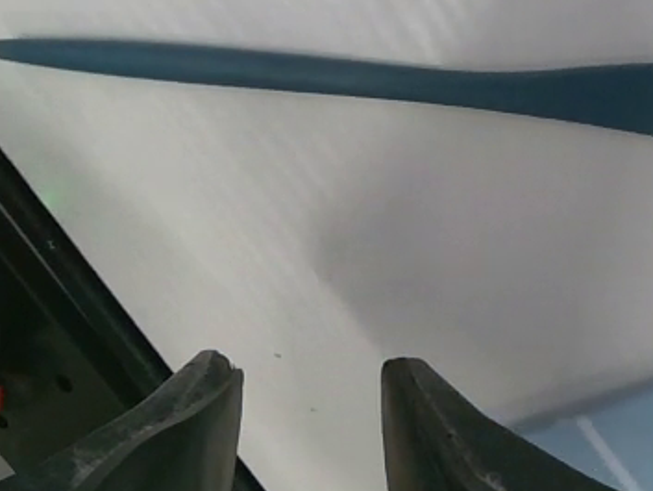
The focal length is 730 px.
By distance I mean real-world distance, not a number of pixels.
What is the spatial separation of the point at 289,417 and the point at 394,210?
7.3 cm

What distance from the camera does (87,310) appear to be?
0.212 metres

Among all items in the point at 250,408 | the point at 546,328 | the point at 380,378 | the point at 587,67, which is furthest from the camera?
the point at 250,408

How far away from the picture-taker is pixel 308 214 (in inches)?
6.78

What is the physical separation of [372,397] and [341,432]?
0.056ft

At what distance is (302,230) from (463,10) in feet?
0.206

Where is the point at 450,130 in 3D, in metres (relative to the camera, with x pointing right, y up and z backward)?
(0.026, 0.024, -0.151)

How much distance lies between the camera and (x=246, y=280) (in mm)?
188

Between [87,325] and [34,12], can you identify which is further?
[87,325]

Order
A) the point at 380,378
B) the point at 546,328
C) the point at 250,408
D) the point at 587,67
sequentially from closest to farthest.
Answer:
the point at 587,67 < the point at 546,328 < the point at 380,378 < the point at 250,408

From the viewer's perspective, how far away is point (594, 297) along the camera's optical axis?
0.154 m

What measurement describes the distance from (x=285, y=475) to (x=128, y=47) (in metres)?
0.126

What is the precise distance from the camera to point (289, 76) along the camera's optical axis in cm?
15.9

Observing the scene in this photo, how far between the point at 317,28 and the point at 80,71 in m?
0.065

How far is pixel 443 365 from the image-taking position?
0.576 feet

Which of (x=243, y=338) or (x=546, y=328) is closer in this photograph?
(x=546, y=328)

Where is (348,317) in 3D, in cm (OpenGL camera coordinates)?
(0.6, -1.8, -18.0)

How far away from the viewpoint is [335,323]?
0.183m

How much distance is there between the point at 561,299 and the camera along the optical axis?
0.157m

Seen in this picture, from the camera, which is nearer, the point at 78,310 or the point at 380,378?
the point at 380,378

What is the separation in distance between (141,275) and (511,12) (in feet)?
0.392

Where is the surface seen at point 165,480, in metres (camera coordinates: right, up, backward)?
(-0.019, -0.027, -0.084)

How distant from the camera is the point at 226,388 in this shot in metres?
0.128
